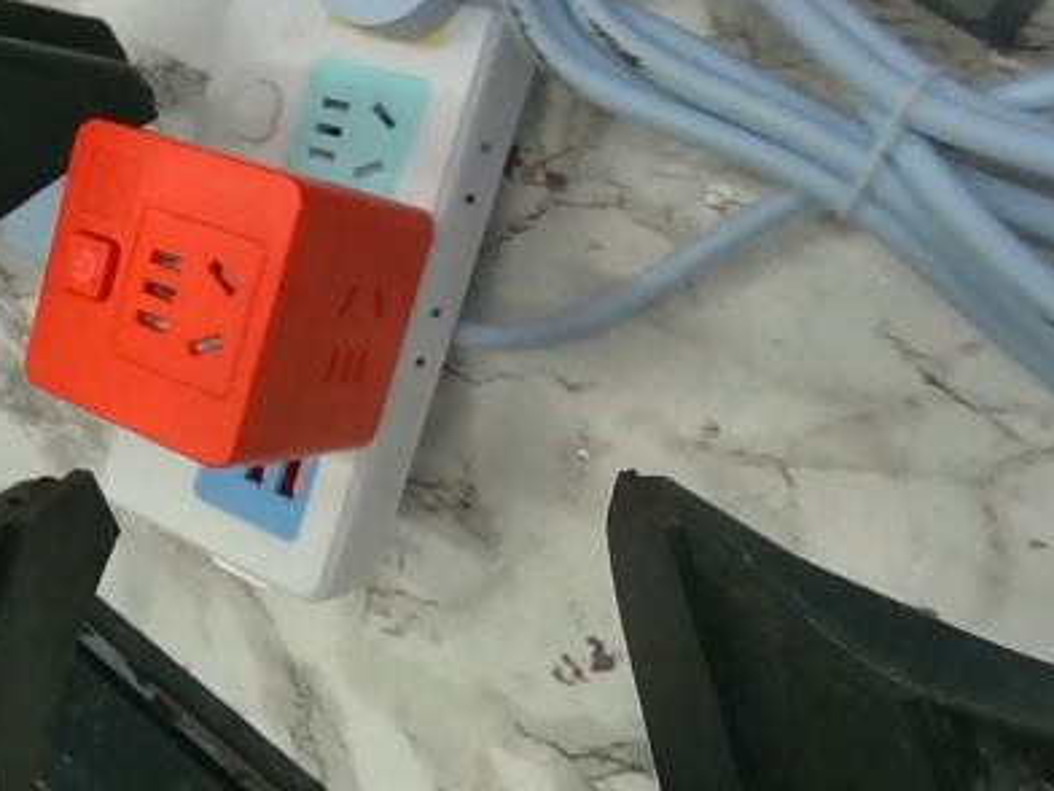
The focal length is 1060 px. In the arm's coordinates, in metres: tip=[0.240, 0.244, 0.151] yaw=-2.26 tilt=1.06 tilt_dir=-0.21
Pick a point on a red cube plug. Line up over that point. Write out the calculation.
Red cube plug: pixel (227, 318)
Going straight down, the gripper lands at: (722, 451)
Offset right in the picture ≈ -0.051 m
Offset up in the picture ≈ 0.030 m
Picture right, in the arm's axes = (cos(yaw), sin(yaw)) = (cos(-2.26), sin(-2.26)) = (-0.636, -0.772)
Picture up, in the arm's axes = (-sin(yaw), cos(yaw)) = (0.772, -0.636)
Move = offset right * picture right + offset up * picture up = -0.051 * (-0.636, -0.772) + 0.030 * (0.772, -0.636) = (0.056, 0.020) m
New position = tip + move = (0.240, 0.244) + (0.056, 0.020) = (0.296, 0.264) m
Distance to move = sqrt(0.056^2 + 0.020^2) = 0.059 m
Lined up before the move (within 0.02 m)? 0.059 >= 0.02, so no
